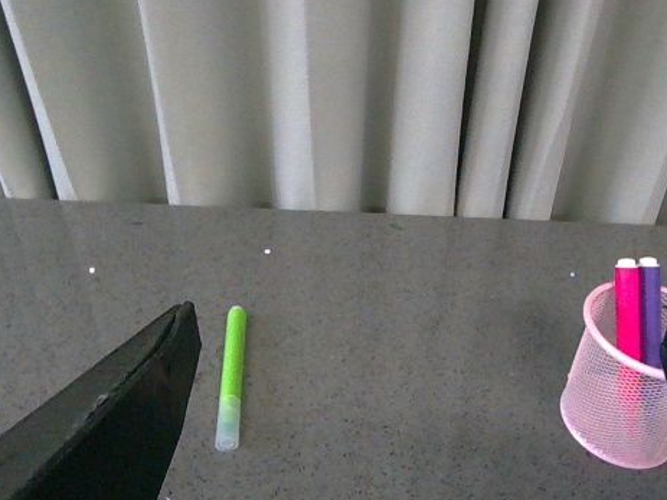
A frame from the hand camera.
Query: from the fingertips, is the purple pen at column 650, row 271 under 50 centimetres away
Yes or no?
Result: Yes.
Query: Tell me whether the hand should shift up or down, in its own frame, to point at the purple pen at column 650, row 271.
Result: Down.
